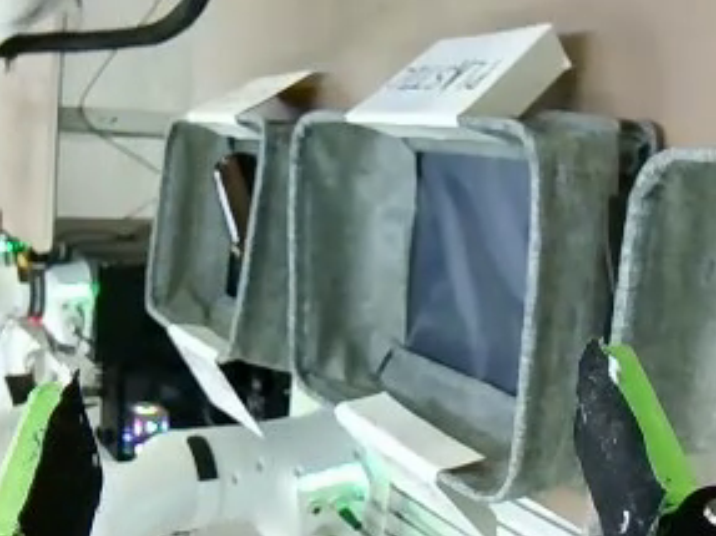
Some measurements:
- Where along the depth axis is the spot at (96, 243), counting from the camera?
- 87.0 inches.
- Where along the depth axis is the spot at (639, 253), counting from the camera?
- 16.2 inches.
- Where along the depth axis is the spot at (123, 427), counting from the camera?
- 93.3 inches.
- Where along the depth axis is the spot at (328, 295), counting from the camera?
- 29.0 inches.
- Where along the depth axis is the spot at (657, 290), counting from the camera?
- 16.8 inches.
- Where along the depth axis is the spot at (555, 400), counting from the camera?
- 19.5 inches.
